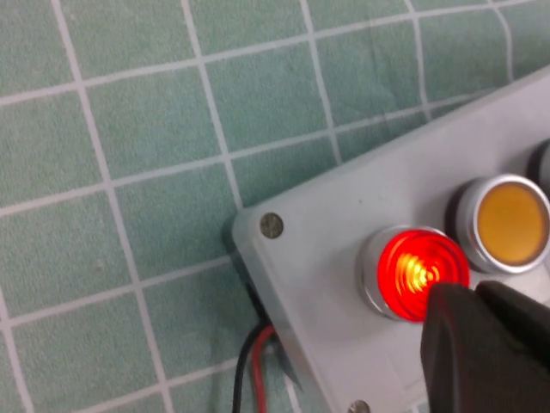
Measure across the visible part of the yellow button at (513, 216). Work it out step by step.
Real size: about 2.4 cm
Endpoints: (513, 182), (513, 265)
Size in the image = 265 - 182 = 83 px
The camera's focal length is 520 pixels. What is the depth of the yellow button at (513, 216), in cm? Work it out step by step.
Distance from the camera = focal length * real size / size in the image = 520 * 2.4 / 83 = 15.0 cm
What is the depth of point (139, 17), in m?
0.209
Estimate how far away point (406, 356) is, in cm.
15.2
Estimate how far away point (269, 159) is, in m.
0.216
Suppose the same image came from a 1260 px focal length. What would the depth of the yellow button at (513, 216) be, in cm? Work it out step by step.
Distance from the camera = focal length * real size / size in the image = 1260 * 2.4 / 83 = 36.4 cm
